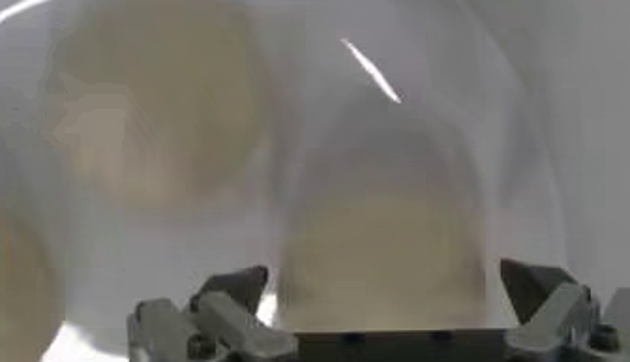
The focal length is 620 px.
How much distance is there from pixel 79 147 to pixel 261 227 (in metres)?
0.078

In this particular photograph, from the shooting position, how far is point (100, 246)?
25.2 centimetres

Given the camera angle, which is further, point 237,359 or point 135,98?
point 135,98

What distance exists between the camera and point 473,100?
24.5 centimetres

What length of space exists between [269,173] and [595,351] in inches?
5.72

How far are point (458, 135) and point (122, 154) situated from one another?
0.443ft

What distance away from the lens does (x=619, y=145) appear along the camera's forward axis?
261 mm

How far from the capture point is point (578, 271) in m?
0.261

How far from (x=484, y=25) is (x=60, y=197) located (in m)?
0.187

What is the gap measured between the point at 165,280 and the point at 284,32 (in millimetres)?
109

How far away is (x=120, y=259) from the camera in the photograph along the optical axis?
0.827 ft

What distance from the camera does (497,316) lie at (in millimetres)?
252

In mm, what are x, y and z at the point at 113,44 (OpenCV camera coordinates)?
(-79, -54, 248)

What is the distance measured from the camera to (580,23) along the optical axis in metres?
0.260

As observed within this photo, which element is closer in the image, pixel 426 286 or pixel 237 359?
pixel 237 359

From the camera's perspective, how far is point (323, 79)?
25.2cm

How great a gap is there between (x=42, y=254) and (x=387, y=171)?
0.455 ft

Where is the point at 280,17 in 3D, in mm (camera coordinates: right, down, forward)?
(-14, -66, 249)

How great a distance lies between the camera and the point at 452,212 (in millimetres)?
254

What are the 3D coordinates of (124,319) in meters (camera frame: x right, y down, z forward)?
(-0.074, 0.054, 0.253)

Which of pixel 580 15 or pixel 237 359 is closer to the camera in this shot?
pixel 237 359
